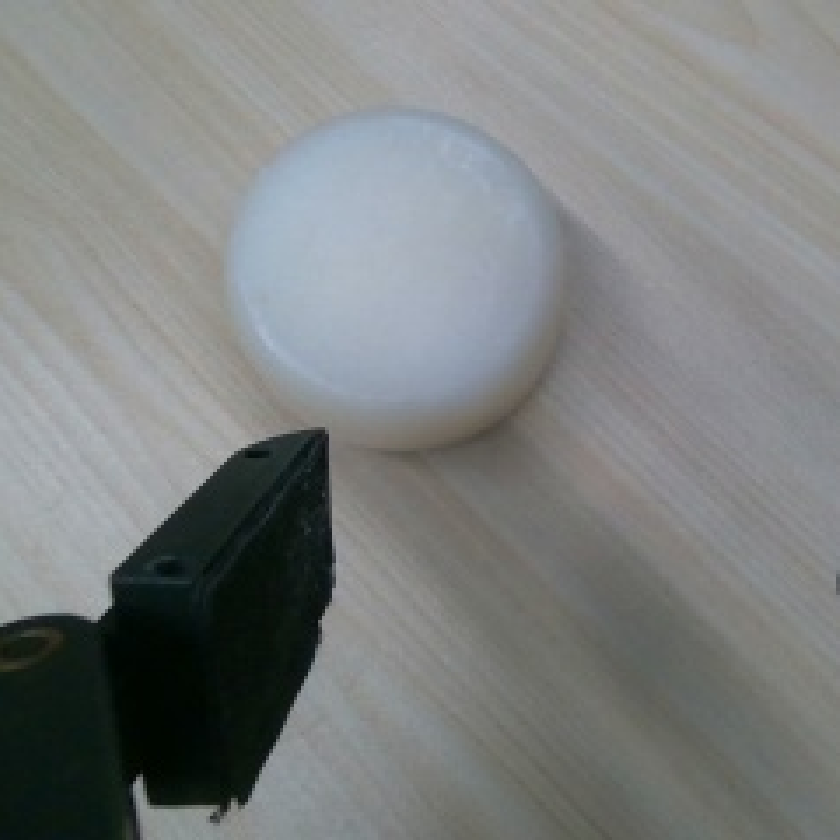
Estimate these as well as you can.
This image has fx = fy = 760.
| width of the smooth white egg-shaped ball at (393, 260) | 6.1 cm |
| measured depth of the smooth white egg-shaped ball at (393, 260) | 13.9 cm |
